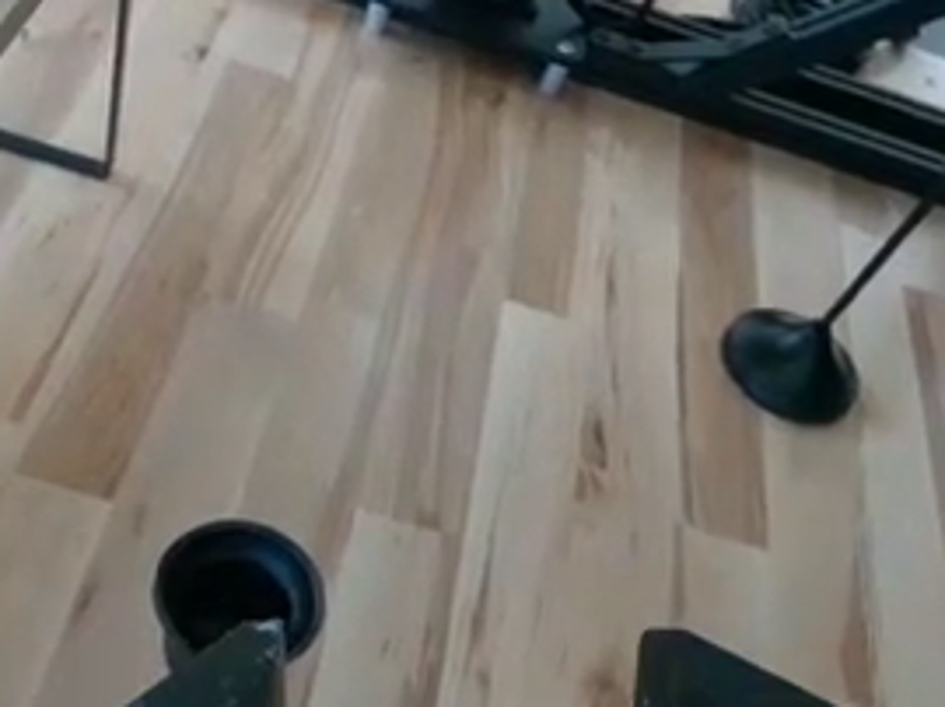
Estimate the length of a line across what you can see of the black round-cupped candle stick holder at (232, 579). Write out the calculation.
Real span: about 3.2 cm
Edge pixels: (154, 597), (318, 587)
Span in the image = sqrt((318 - 154)^2 + (597 - 587)^2) = 164 px
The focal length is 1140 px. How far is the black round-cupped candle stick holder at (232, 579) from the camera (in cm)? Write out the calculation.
Distance = focal length * real span / span in the image = 1140 * 3.2 / 164 = 22.2 cm
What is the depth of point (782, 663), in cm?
45.4
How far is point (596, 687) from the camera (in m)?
0.428
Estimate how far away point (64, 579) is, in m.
0.399
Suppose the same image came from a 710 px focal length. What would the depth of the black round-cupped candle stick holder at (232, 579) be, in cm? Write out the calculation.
Distance = focal length * real span / span in the image = 710 * 3.2 / 164 = 13.9 cm
